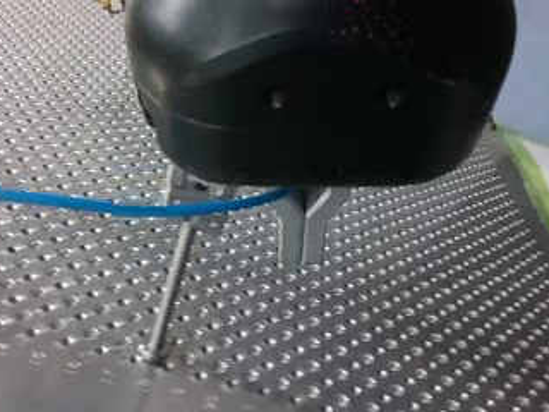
Input: What distance is the post near (170, 292) from the camera at in centimetres? Format: JSON
Output: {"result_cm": 28.1}
Input: how far away is point (98, 122) from the camera in this shot
In centimetres, please. Format: JSON
Output: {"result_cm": 50.5}
Input: Compute the depth of point (150, 261) in camera coordinates. In centimetres, please. Format: JSON
Output: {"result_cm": 37.3}
Input: does point (114, 84) sit closer to the lens than point (208, 373) does
Format: JSON
Output: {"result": false}
